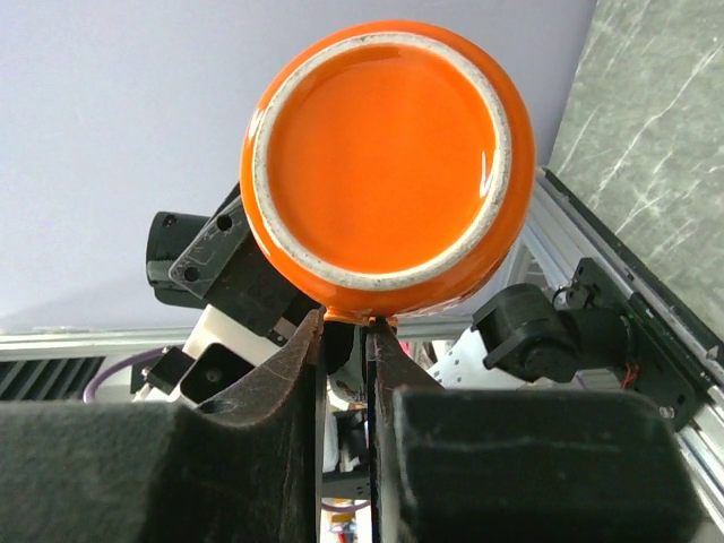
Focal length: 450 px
How far should the jaws open to grab the orange mug, in cm? Answer: ~7.7 cm
What's the depth to the orange mug, in cm? Answer: ~11.8 cm
